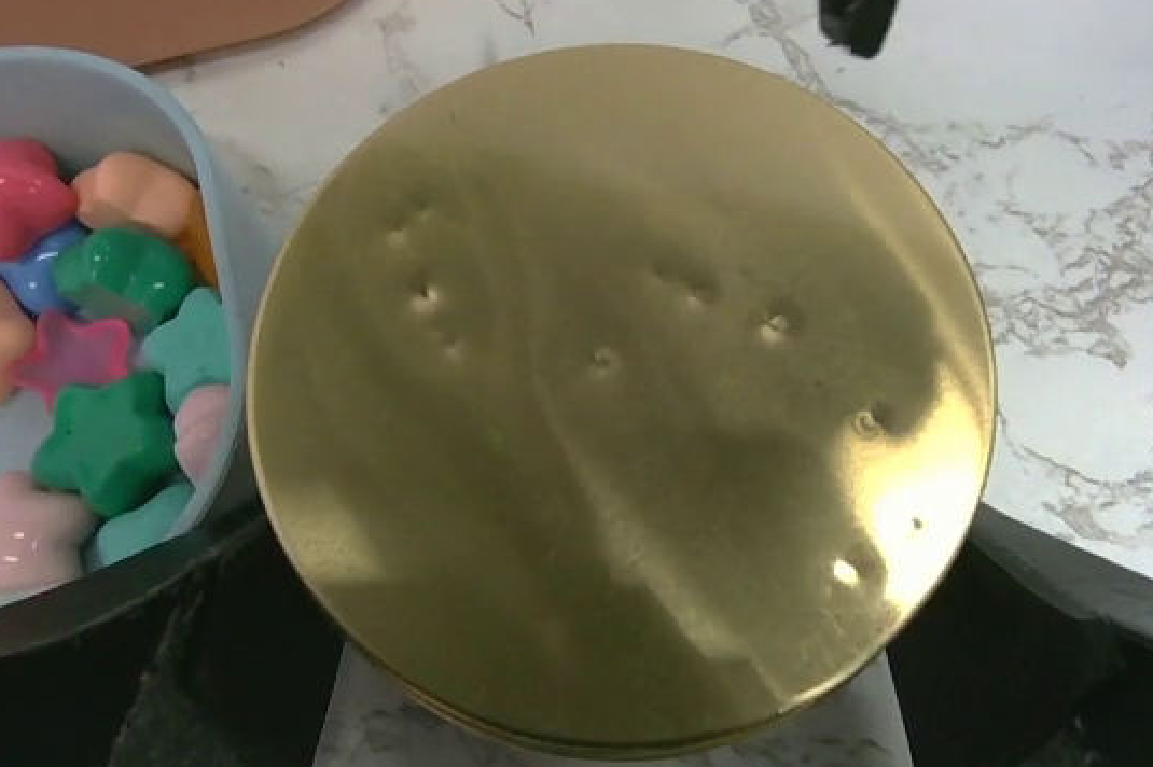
The depth of the white marble table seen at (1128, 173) is 17.8 cm.
For the round gold metal lid, the width is 7.9 cm.
Seen from the camera, the round gold metal lid lies at a depth of 8.8 cm.
